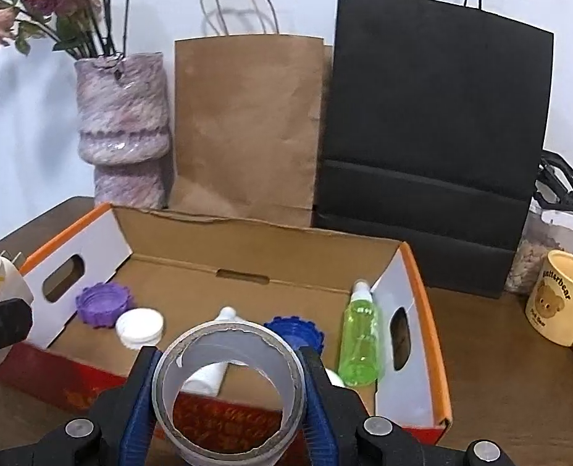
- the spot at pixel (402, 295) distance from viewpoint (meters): 0.318
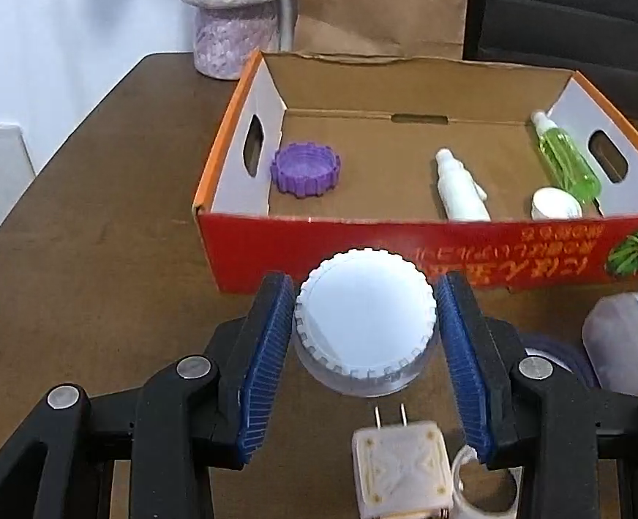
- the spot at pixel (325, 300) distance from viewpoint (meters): 0.115
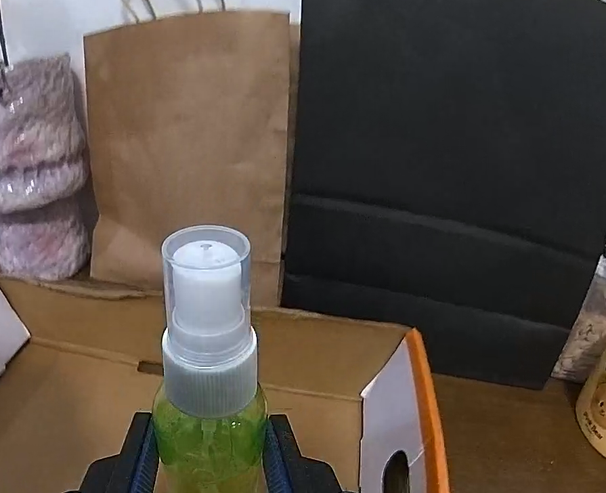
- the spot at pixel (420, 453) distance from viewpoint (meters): 0.182
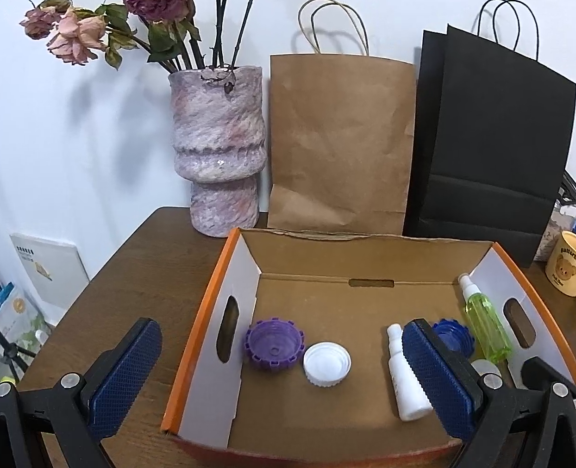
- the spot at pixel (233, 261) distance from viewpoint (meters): 0.270
